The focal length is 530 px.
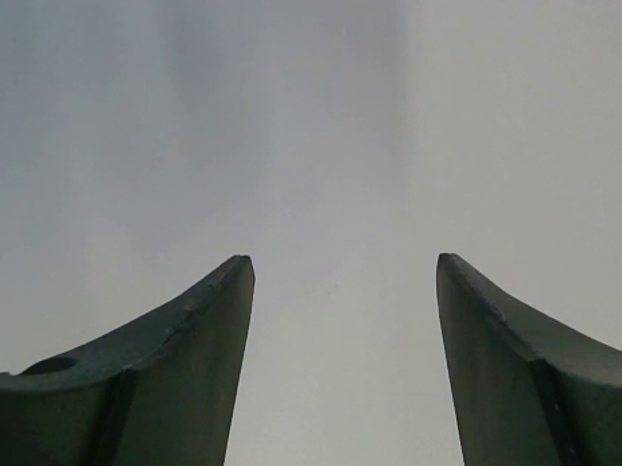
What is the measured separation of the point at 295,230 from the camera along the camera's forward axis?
28.4 cm

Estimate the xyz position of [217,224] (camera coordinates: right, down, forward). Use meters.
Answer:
(-0.049, -0.005, 0.284)

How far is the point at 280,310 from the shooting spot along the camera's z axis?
0.298 metres

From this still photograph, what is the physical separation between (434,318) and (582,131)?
12.8cm

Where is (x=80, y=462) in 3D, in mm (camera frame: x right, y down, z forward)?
(-26, 26, 62)

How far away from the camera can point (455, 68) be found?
0.253m

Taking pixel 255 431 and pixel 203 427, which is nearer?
pixel 203 427

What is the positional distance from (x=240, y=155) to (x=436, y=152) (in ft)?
0.333

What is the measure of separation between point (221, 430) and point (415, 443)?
23.7 cm

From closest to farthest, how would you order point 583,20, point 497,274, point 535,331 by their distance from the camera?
point 535,331 < point 583,20 < point 497,274

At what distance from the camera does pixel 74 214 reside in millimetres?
283

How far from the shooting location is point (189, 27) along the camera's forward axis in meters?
0.254

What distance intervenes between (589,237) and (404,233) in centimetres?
10.3

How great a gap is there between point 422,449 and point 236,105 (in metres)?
0.230

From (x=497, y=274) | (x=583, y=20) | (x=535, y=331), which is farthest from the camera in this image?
(x=497, y=274)

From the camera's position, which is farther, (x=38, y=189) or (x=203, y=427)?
(x=38, y=189)

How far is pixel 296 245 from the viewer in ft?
0.939

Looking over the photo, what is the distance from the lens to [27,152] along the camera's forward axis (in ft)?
0.894

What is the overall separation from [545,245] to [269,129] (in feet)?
0.530

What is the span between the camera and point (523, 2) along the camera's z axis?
24.3 cm

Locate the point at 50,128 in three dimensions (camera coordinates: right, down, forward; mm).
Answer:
(-130, -53, 269)

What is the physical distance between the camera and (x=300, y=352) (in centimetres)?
30.6

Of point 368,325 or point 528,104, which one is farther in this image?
point 368,325
